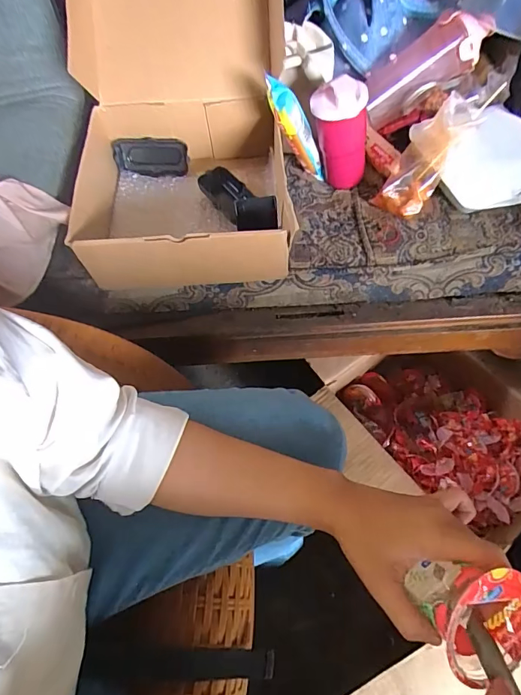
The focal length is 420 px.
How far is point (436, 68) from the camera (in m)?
0.632
